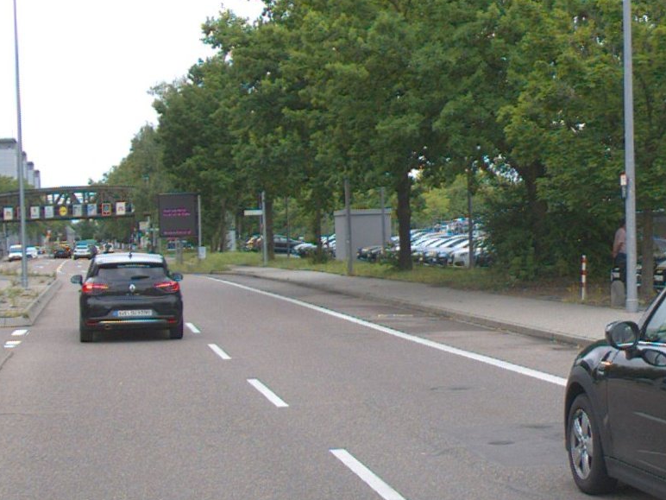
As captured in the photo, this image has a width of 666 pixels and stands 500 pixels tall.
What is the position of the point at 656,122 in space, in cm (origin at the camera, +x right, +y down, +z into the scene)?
(653, -246, 2758)

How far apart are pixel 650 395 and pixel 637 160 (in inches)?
864

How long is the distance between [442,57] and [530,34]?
85.9 inches

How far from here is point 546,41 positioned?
27194mm

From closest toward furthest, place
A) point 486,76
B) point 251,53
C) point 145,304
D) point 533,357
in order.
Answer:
point 533,357
point 145,304
point 486,76
point 251,53

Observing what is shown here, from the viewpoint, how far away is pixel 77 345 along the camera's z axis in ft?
78.4

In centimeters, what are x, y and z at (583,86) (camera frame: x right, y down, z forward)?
(475, -295, 2612)

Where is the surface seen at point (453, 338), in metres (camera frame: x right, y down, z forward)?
(2.03, 1.42, 23.41)

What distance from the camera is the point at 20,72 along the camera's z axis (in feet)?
160

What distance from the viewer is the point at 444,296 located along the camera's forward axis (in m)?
35.1

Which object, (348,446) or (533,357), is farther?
(533,357)

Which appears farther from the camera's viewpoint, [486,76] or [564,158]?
[486,76]

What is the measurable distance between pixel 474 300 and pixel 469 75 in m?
7.67

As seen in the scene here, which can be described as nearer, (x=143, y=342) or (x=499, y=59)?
(x=143, y=342)

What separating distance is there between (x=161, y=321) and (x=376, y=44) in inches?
486

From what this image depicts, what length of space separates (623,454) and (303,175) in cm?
5910

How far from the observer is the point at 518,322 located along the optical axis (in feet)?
82.1

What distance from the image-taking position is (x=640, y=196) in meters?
26.8

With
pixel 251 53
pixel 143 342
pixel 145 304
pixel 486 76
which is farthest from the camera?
pixel 251 53

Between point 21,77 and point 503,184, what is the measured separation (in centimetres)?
1904

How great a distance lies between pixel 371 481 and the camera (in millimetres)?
9340

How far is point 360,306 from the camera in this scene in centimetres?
3439

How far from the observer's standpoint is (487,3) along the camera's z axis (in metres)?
33.6
